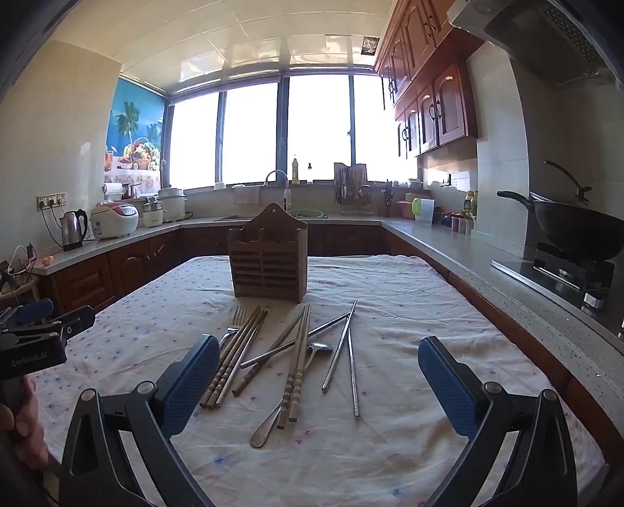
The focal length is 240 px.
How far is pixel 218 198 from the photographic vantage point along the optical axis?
2049mm

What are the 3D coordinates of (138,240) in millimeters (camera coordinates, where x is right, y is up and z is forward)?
(-1056, 159, 1128)

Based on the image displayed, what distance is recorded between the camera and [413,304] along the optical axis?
436mm

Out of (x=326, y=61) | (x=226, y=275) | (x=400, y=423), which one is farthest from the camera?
(x=326, y=61)

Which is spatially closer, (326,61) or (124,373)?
(124,373)

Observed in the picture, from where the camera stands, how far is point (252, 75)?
181.0 cm

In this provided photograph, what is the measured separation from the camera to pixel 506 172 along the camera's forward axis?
618 millimetres

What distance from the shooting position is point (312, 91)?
74.55 inches

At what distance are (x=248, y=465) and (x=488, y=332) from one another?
382 millimetres

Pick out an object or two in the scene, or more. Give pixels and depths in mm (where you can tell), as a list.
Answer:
- stove (564,270)
- spoon (263,433): 175 mm
- fork (233,326): 365 mm
- wooden slatted utensil holder (269,265): 448 mm

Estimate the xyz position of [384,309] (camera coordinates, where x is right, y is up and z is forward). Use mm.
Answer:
(123, -76, 421)

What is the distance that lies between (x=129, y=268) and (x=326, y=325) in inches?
50.64

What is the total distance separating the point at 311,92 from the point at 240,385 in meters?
2.49

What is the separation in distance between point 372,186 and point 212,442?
1.91m

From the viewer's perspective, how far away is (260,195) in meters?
2.00

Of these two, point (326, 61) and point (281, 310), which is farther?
point (326, 61)

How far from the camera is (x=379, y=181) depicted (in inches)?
80.51

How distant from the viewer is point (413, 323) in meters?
0.37
